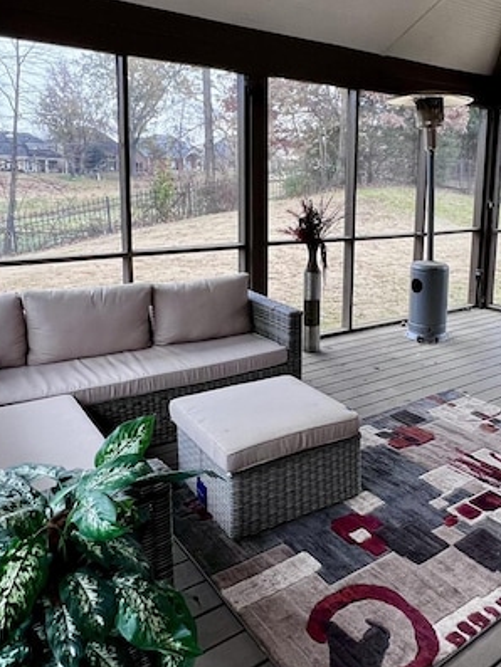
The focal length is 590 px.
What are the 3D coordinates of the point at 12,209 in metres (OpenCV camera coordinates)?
(-1.56, -0.87, 4.25)

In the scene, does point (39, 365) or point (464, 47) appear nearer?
point (39, 365)

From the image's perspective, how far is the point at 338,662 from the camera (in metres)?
2.12

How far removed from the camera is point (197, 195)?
4888 millimetres

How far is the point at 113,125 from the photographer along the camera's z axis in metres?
4.39

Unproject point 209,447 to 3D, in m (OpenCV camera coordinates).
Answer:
(-0.16, 0.50, 2.84)

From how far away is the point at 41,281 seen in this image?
14.8ft

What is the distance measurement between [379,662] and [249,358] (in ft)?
6.71

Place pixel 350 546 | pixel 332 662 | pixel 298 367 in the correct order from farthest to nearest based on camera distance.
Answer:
pixel 298 367
pixel 350 546
pixel 332 662

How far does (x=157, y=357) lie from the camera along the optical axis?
3.85 metres

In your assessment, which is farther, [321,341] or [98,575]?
[321,341]

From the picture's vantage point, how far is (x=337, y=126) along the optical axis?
539 cm

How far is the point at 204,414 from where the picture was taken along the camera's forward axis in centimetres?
298

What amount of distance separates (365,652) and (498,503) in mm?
1187

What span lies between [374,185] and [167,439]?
341 centimetres

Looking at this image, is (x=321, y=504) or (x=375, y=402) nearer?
(x=321, y=504)

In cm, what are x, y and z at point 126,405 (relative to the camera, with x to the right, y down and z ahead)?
(-65, 38, 353)

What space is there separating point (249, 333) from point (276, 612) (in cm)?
223

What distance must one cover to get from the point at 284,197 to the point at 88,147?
171cm

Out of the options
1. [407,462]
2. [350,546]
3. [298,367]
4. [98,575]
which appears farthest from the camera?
[298,367]

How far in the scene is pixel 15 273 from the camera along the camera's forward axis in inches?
174

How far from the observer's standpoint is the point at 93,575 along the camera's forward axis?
1.44 m

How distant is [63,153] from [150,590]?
356cm
